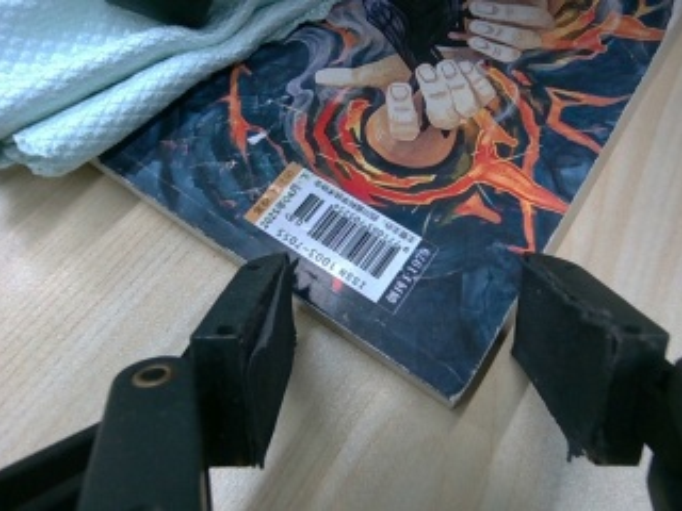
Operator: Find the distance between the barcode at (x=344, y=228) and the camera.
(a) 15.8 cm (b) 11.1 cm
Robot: (b) 11.1 cm
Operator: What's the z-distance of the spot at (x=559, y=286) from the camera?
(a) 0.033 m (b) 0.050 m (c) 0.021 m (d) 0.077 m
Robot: (d) 0.077 m
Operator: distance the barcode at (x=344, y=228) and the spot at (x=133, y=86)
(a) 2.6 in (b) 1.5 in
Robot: (a) 2.6 in
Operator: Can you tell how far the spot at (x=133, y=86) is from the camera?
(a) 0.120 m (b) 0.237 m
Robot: (a) 0.120 m
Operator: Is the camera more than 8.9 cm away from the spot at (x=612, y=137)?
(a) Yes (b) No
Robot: (a) Yes
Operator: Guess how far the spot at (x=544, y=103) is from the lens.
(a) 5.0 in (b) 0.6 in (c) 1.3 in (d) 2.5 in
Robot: (a) 5.0 in
